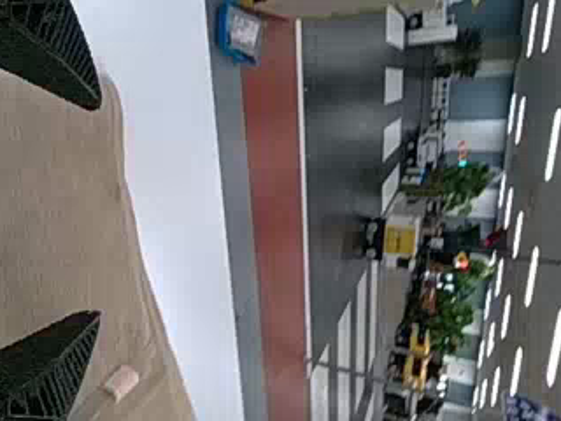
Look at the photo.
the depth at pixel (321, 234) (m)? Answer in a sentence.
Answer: As far as I can tell, pixel (321, 234) is 3.71 meters from the camera.
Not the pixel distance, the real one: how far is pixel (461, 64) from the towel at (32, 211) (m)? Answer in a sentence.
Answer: The real-world distance between pixel (461, 64) and the towel at (32, 211) is approximately 14.51 meters.
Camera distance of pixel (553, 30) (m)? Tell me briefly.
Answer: The range from the camera to pixel (553, 30) is 7.97 meters.
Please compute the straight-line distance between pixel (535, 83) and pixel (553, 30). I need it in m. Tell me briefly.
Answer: Pixel (535, 83) and pixel (553, 30) are 1.46 meters apart.
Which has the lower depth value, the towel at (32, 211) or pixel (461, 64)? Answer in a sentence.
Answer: Of the towel at (32, 211) and pixel (461, 64), the one in front from the camera's view is the towel at (32, 211).
